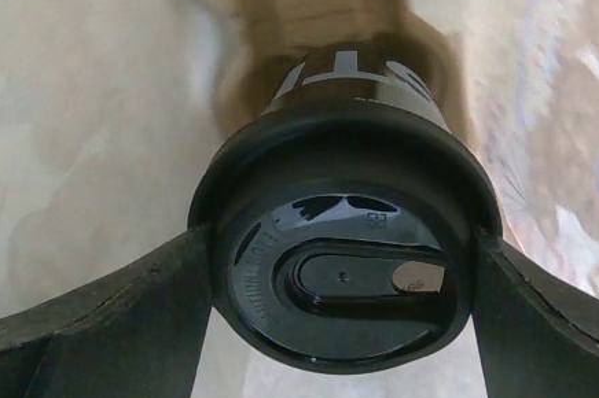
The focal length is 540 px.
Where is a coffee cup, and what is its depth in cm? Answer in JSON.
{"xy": [349, 190], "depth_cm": 12.5}
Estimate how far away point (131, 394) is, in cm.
9.5
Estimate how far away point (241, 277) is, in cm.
14.1
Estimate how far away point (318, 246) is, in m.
0.14
